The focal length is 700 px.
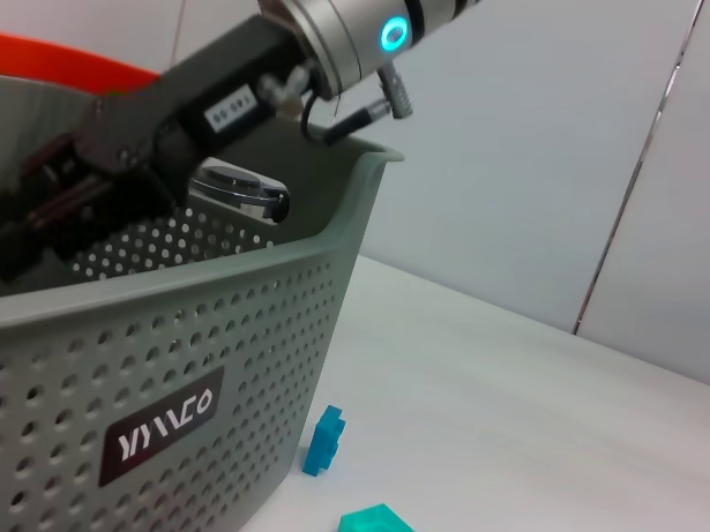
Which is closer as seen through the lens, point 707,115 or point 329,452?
point 329,452

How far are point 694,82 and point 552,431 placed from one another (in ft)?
1.438

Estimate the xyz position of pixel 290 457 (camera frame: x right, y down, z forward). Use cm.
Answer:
(-3.5, 10.3, 37.7)

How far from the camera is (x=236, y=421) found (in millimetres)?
280

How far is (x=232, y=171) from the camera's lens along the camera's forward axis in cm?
59.7

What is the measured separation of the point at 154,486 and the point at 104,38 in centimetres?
39.6

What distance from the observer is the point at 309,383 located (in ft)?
1.178

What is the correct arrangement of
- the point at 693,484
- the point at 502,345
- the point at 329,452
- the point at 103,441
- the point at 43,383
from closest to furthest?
the point at 43,383 → the point at 103,441 → the point at 329,452 → the point at 693,484 → the point at 502,345

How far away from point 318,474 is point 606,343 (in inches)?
21.22

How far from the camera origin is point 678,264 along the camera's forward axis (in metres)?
0.806

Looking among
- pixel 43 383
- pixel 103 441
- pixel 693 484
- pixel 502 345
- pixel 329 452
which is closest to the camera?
pixel 43 383

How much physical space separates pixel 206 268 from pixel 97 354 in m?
0.041

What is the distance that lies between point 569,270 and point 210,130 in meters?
0.636

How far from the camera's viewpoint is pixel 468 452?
49.8 cm

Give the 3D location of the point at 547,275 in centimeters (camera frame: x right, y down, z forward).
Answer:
(23.5, 1.1, 86.5)

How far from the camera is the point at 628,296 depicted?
32.70 inches

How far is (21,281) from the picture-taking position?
0.458 m

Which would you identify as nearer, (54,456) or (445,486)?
(54,456)

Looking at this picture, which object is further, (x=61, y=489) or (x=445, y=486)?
(x=445, y=486)

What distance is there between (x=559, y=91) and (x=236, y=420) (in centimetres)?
67.6

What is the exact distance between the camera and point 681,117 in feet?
2.565

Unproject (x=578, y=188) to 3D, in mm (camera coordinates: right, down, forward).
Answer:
(263, -91, 836)

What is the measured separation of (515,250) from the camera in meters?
0.878
